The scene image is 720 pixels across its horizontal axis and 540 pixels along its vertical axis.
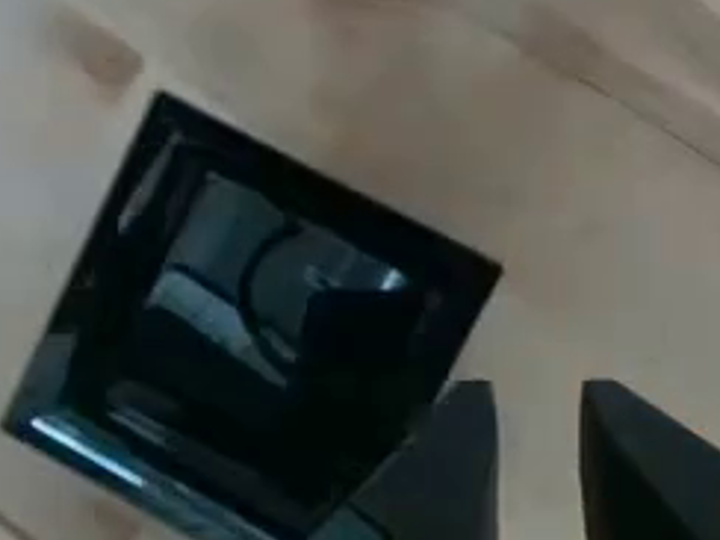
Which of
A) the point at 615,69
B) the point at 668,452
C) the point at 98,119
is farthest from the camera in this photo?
the point at 98,119

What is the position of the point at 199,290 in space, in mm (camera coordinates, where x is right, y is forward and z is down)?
(-27, 166, 3)

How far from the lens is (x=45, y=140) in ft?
0.591

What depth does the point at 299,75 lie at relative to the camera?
0.168 meters

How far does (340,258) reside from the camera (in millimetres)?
160

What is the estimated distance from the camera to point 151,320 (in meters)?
0.168

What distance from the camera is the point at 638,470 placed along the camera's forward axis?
0.080m

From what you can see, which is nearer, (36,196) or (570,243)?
(570,243)

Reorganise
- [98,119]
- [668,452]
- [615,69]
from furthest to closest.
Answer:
[98,119], [615,69], [668,452]

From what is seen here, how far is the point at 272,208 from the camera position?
162mm

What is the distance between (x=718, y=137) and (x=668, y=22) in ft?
0.068

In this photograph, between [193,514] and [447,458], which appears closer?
[447,458]

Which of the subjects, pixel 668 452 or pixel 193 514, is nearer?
pixel 668 452

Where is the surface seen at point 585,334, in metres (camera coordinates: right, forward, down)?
(0.038, 0.158, 0.011)

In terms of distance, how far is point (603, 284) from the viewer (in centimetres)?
15.7

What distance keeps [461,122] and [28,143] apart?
79 millimetres

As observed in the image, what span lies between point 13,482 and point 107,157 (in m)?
0.062

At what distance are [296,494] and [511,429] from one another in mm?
38

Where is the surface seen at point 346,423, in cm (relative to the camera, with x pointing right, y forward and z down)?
(-0.2, 16.1, 2.5)

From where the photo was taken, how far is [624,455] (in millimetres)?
84

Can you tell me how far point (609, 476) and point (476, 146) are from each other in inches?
3.29

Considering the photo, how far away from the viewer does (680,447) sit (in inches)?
3.30
